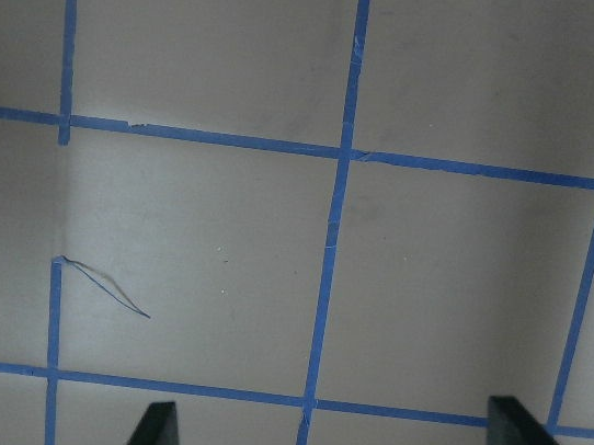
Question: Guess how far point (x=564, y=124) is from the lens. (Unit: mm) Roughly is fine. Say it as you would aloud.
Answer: four hundred forty-seven millimetres

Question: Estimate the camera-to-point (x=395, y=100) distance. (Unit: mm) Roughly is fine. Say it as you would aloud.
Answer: four hundred forty-two millimetres

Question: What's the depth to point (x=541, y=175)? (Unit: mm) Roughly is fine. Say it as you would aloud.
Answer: four hundred fifty-four millimetres

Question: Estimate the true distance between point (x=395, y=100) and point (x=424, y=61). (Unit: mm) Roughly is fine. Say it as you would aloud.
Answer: forty millimetres

